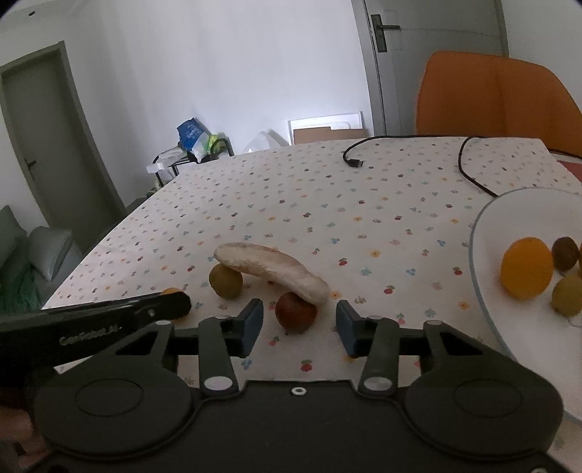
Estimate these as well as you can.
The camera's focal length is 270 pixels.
Question: Quick check: width of the dark red fruit (centimeters)? No need to be exact.
Answer: 3 cm

Question: How far is the white plate located at [524, 211] located from the bread roll located at [271, 268] (centimeters)? No need to be exact.
Answer: 20 cm

